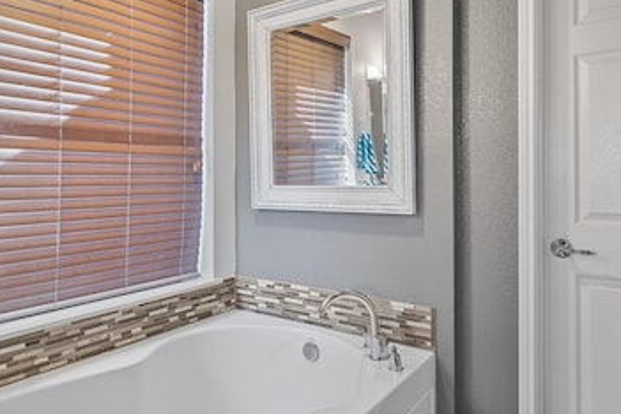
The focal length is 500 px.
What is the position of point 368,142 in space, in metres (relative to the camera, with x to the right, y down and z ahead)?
(0.24, -0.28, 2.13)

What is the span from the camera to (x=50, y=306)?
5.85ft

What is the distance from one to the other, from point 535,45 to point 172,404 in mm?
1915

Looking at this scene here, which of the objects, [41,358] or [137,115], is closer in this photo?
[41,358]

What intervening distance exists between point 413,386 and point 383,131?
0.99 meters

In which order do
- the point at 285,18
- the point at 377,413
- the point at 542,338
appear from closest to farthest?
the point at 377,413 → the point at 542,338 → the point at 285,18

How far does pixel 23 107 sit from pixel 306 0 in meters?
1.27

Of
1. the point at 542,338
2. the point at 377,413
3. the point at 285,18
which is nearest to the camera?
the point at 377,413

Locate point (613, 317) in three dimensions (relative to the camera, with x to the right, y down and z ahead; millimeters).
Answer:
(1054, 386, 1837)

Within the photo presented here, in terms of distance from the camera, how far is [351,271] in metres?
2.21

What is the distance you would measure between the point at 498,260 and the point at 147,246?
4.76ft

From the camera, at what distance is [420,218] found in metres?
2.05

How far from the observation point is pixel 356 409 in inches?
58.1

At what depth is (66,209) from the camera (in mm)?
1831

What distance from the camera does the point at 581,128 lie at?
1856 mm

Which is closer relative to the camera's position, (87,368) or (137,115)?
(87,368)

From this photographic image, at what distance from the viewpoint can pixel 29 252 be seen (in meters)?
1.72

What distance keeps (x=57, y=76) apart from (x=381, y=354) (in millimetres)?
1598

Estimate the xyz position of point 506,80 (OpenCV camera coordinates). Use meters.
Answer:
(0.73, -0.47, 1.90)

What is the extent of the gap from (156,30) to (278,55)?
0.57 m

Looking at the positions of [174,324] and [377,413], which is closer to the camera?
[377,413]

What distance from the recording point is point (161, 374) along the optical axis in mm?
1922

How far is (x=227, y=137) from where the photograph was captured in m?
2.49
